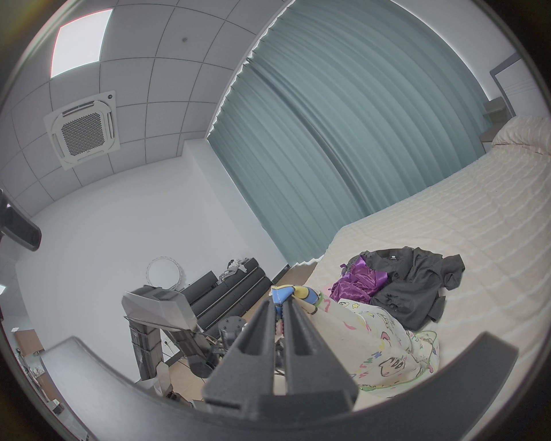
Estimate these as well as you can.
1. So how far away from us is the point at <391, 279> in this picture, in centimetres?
approx. 38.1 centimetres
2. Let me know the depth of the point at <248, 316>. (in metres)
approx. 1.728 metres
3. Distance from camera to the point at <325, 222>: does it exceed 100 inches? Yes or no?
no
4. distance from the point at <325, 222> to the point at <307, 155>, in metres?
approx. 0.830 metres
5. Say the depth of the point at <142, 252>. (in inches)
approx. 63.5 inches
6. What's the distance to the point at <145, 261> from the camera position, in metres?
approx. 1.599 metres
